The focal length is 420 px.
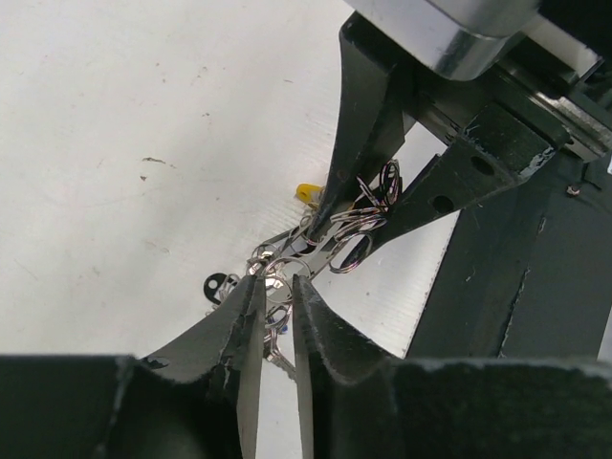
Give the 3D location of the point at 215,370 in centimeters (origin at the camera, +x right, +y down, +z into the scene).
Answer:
(-1.5, 2.3, 6.6)

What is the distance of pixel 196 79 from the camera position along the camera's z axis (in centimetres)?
34.1

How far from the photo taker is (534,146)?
11.0 cm

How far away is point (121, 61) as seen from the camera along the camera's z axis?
34.0 centimetres

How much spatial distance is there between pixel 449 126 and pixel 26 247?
0.987 ft

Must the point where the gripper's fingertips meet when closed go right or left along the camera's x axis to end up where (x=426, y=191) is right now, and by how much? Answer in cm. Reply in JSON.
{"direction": "right", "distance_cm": 5.3}

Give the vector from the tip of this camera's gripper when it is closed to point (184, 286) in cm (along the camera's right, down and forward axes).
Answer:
(-7.9, 2.2, 15.0)

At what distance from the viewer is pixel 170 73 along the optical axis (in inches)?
13.42

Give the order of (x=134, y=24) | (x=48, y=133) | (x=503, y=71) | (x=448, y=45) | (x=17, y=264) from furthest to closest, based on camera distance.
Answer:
(x=134, y=24), (x=48, y=133), (x=17, y=264), (x=503, y=71), (x=448, y=45)

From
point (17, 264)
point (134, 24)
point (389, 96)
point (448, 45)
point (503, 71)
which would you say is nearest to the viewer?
point (448, 45)

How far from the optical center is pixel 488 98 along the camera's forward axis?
0.381 ft

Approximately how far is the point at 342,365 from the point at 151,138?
0.301 meters

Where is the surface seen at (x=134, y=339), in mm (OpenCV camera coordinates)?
(-122, 78, 286)

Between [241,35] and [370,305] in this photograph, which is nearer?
[370,305]

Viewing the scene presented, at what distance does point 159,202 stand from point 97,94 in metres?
0.109

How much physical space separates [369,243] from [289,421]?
0.160 meters

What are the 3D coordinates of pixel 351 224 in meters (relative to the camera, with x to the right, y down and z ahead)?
(0.020, -0.002, 0.184)

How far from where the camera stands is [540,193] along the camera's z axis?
0.339 meters

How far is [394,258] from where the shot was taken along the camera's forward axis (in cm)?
31.6

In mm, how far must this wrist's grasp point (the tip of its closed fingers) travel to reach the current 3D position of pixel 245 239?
167

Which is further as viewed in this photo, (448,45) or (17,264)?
(17,264)

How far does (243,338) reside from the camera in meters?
0.089

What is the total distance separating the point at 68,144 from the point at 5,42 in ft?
0.369

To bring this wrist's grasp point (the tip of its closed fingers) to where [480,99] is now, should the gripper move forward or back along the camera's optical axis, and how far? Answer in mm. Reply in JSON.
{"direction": "back", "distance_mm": 29}

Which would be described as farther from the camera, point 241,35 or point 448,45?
point 241,35

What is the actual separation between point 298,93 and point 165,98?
0.360 feet

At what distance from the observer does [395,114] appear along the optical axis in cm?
15.2
